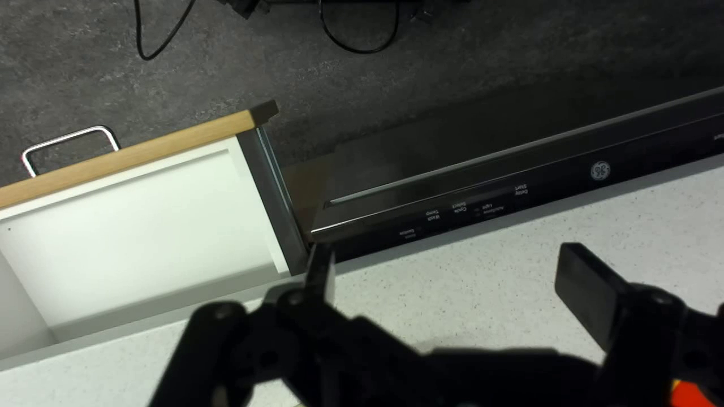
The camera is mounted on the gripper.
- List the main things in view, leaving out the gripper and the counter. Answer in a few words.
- Open drawer, black appliance, black cables
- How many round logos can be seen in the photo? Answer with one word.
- One
- What is the distance between the camera and the drawer near (142, 226)? Answer in cm. A rough figure will do.
- The range from the camera to the drawer near (142, 226) is 49 cm.
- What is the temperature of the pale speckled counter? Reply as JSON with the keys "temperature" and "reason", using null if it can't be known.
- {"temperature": null, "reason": "I can't tell the counter's temperature from a photo."}
